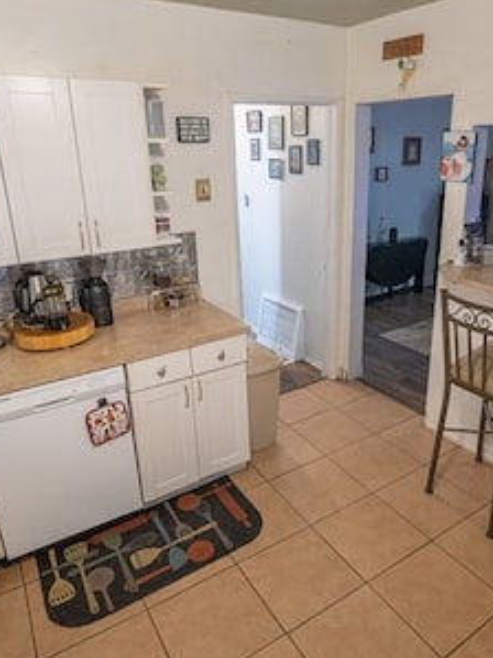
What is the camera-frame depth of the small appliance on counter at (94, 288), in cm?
244.5
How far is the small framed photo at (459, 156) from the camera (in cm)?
266.2
